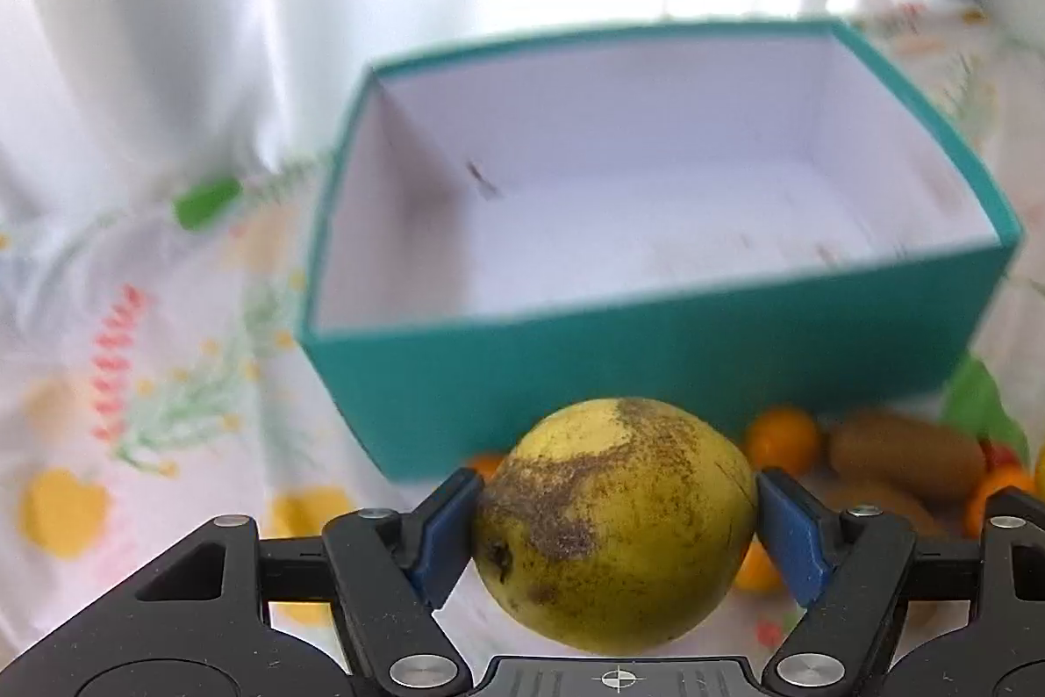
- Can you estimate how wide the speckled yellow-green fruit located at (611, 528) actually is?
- About 5 cm across.
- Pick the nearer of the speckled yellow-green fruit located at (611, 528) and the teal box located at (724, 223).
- The nearer one is the speckled yellow-green fruit.
